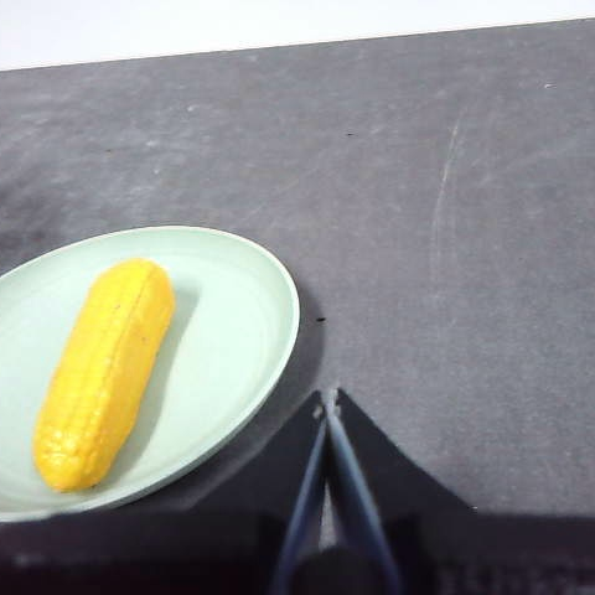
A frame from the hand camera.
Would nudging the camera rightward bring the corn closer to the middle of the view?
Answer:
no
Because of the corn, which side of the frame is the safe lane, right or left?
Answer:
right
